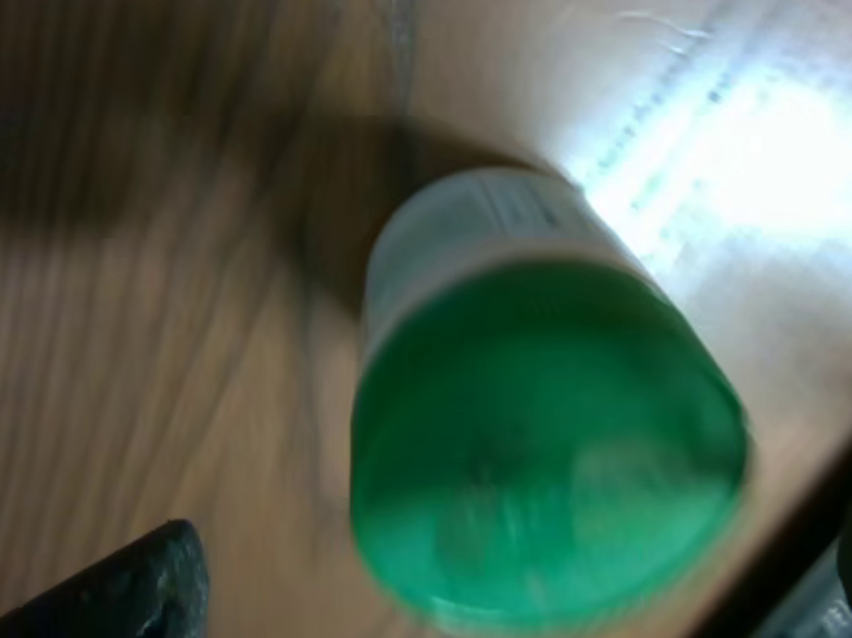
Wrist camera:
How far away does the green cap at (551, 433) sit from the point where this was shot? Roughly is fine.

0.09 metres

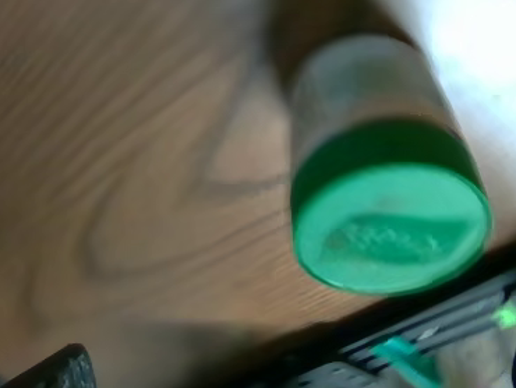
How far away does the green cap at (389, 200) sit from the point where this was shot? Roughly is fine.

0.14 metres

